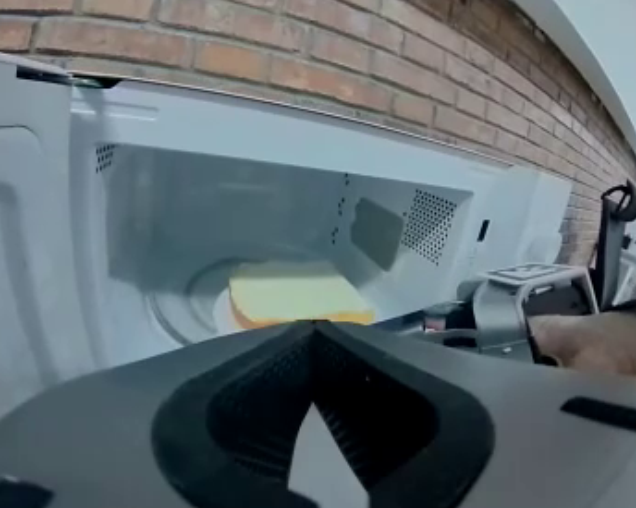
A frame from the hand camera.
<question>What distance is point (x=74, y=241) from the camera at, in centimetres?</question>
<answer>12.3 cm.</answer>
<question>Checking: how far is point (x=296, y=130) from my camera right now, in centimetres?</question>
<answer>14.2 cm.</answer>
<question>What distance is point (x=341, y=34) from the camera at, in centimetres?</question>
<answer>37.2 cm.</answer>
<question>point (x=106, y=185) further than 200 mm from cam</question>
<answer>No.</answer>
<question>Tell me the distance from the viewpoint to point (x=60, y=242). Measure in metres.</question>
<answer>0.106 m.</answer>
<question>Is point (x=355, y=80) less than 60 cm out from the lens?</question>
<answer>Yes.</answer>
